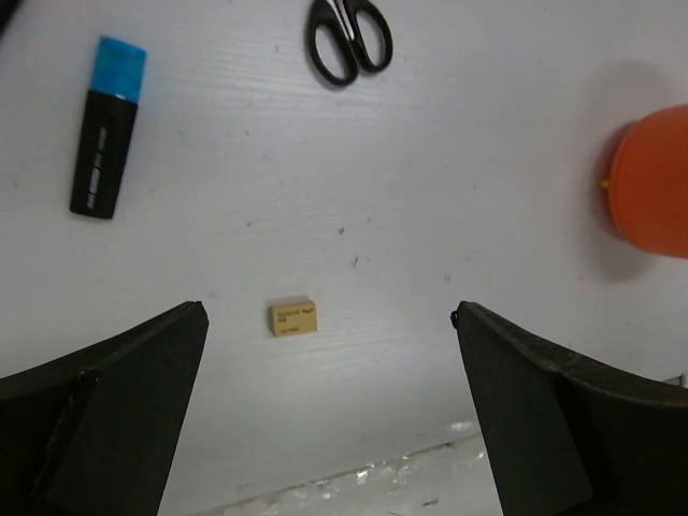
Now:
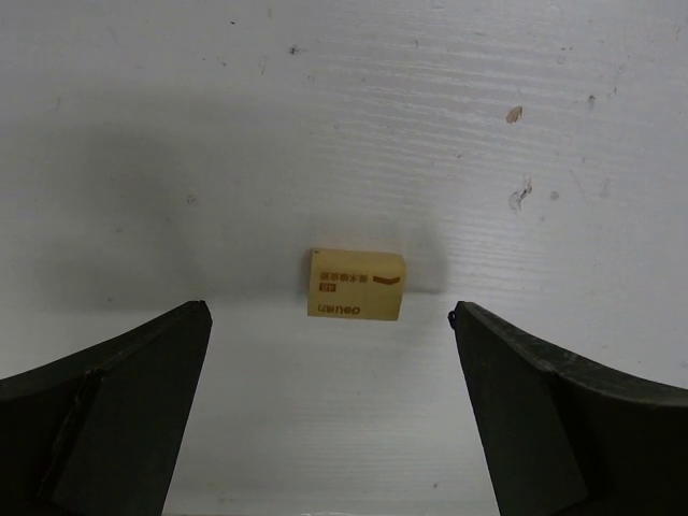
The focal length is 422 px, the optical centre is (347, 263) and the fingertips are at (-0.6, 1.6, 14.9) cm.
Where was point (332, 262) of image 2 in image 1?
[281, 308]
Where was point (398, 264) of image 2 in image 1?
[310, 303]
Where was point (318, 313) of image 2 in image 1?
[280, 334]
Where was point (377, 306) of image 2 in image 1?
[307, 325]
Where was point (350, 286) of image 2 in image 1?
[292, 317]
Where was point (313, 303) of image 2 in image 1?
[276, 330]
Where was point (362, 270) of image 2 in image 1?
[295, 308]
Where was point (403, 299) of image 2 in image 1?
[317, 319]
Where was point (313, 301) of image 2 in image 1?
[276, 329]
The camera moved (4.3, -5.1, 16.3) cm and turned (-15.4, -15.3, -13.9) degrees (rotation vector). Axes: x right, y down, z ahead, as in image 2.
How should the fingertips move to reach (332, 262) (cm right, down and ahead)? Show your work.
Match in image 1: (281, 308)
Lens distortion: small
Corrected for the turn = (281, 308) rotated by (15.4, 15.3, 13.9) degrees = (399, 191)
Shift in y = 191 − 262 = -71 px
Pixels from centre = 191 − 263 = -72 px
Depth = (focal length × move down − pixels from centre × move ahead) / shift = (422 × (-5.1) − (-72) × 16.3) / (-71) = (-2152.2 − (-1173.6)) / (-71) = -978.6 / (-71) = 13.8 cm
Right of the camera = (x − centre x) × depth / focal length = (332 − 347) × 13.8 / 422 = -0.5 cm
Down from the camera = (y − centre y) × depth / focal length = (262 − 263) × 13.8 / 422 = 0.0 cm
Offset = (right, down, depth) − fingertips = (-0.5, 0.0, 13.8) − (-0.6, 1.6, 14.9) = (0.1, -1.6, -1.1) cm
Is that point where the fingertips would close? no
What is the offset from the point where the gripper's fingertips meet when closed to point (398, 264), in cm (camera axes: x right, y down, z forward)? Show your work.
Match in image 1: (310, 303)
Lens distortion: small
Corrected for the turn = (310, 303) rotated by (15.4, 15.3, 13.9) degrees = (429, 193)
Shift in y = 193 − 264 = -71 px
Pixels from centre = 193 − 263 = -70 px
Depth = (focal length × move down − pixels from centre × move ahead) / shift = (422 × (-5.1) − (-70) × 16.3) / (-71) = (-2152.2 − (-1141)) / (-71) = -1011.2 / (-71) = 14.2 cm
Right of the camera = (x − centre x) × depth / focal length = (398 − 347) × 14.2 / 422 = 1.7 cm
Down from the camera = (y − centre y) × depth / focal length = (264 − 263) × 14.2 / 422 = 0.0 cm
Offset = (right, down, depth) − fingertips = (1.7, 0.0, 14.2) − (-0.6, 1.6, 14.9) = (2.3, -1.6, -0.7) cm
Is that point where the fingertips would close? maybe
